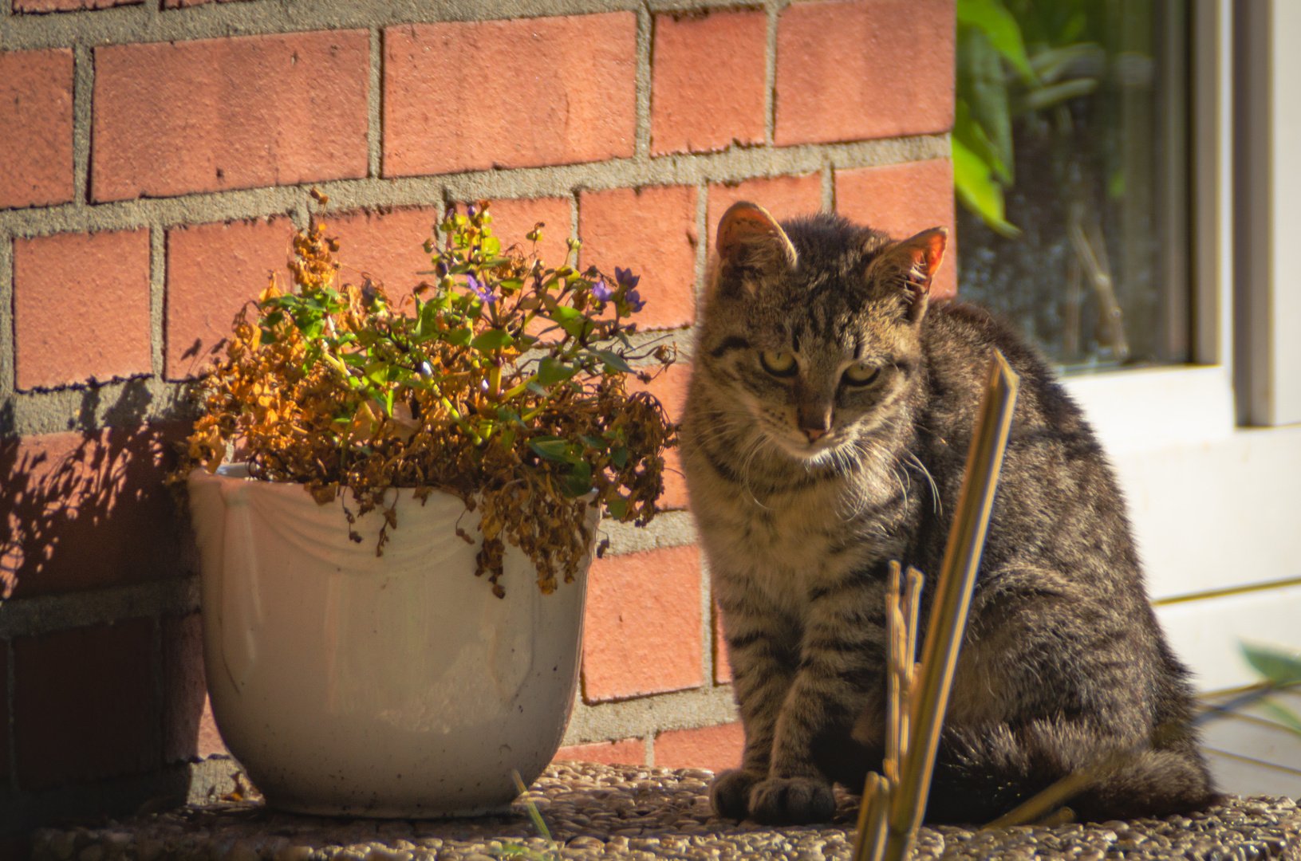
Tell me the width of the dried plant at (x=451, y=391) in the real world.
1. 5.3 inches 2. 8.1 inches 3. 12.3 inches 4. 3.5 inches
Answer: 3. 12.3 inches
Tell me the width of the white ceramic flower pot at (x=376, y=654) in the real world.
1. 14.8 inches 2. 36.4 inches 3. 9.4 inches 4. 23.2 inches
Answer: 3. 9.4 inches
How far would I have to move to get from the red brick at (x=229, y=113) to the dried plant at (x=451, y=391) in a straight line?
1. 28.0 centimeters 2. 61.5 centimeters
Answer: 1. 28.0 centimeters
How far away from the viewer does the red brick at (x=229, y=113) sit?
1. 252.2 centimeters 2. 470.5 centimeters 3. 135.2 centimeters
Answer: 3. 135.2 centimeters
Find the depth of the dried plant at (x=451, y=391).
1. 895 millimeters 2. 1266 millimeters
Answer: 2. 1266 millimeters
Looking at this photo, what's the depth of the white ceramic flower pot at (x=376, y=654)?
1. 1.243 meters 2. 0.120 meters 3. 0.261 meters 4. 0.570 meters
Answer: 1. 1.243 meters
